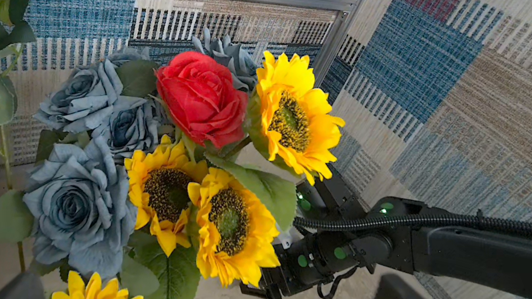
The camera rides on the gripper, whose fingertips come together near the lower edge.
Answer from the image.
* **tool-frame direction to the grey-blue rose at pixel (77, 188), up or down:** down
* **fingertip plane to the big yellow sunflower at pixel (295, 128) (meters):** 0.145
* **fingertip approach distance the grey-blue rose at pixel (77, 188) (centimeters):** 12.7
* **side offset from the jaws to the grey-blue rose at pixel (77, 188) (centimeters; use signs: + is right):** -10.3
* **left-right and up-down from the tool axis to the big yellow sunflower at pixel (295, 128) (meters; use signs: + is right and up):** (+0.055, -0.037)
